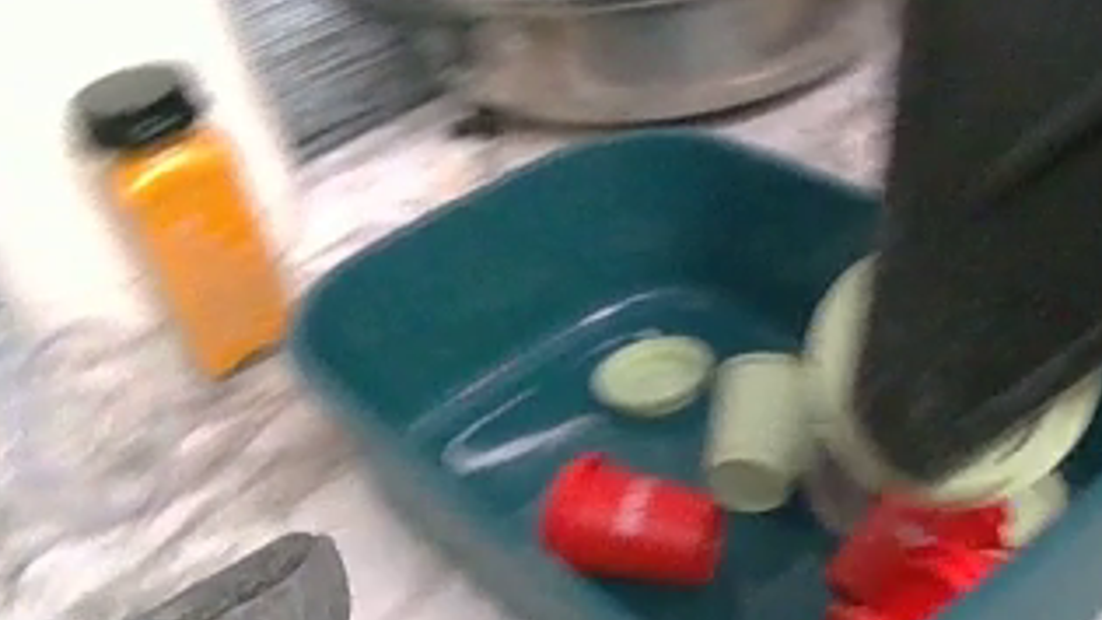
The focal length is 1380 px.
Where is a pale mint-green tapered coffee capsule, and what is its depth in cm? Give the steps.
Position in the image: (760, 432)
Edge pixels: (757, 355), (757, 513)
Apparent size = 513 - 355 = 158 px
Real size: about 4.7 cm
Depth = focal length * real size / apparent size = 1380 * 4.7 / 158 = 41.1 cm
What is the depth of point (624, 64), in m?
0.566
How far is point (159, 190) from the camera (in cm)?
45.5
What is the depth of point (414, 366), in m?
0.448
